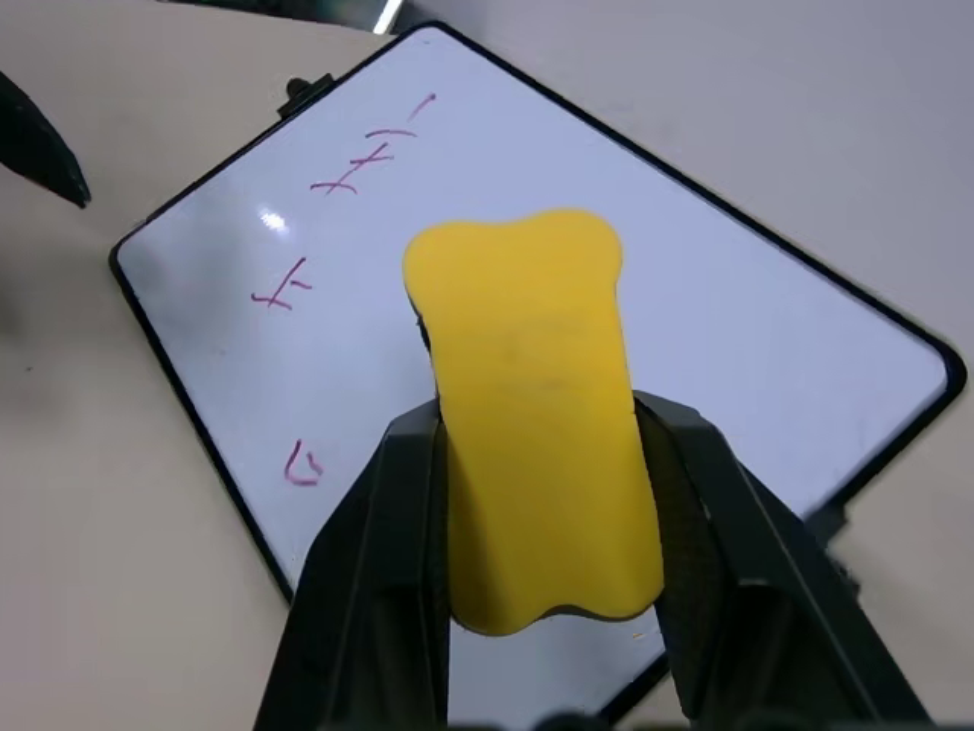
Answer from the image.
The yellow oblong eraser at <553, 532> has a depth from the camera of 84 mm.
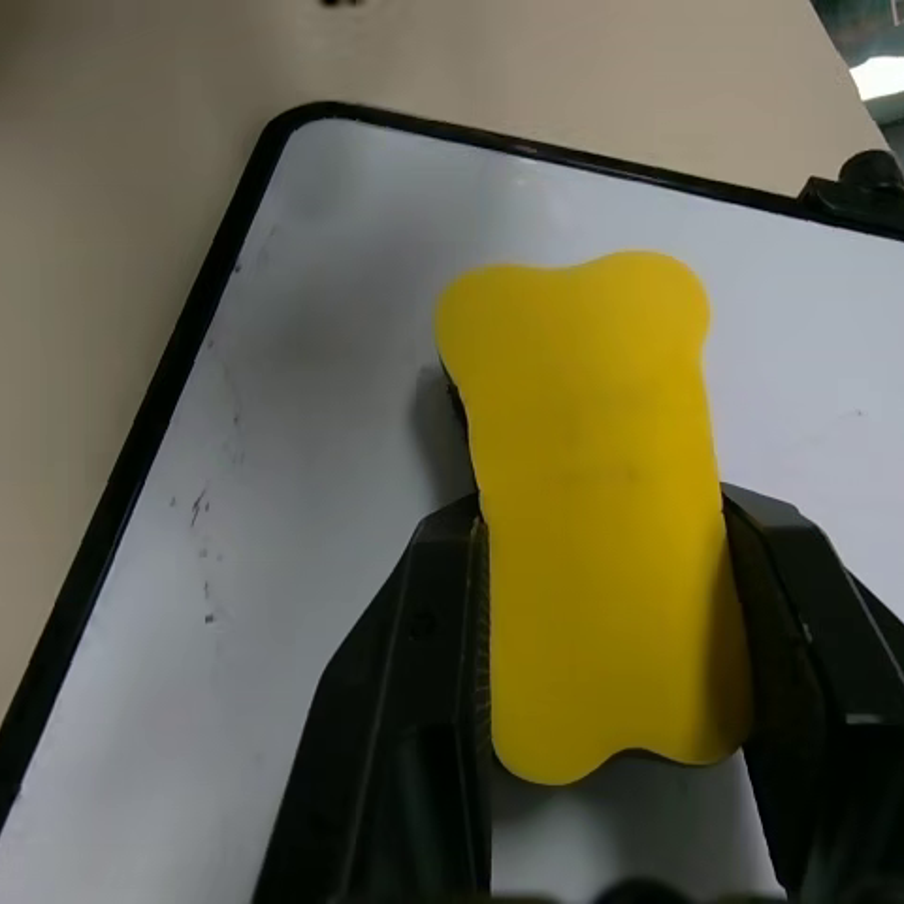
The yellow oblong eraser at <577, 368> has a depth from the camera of 95 mm.
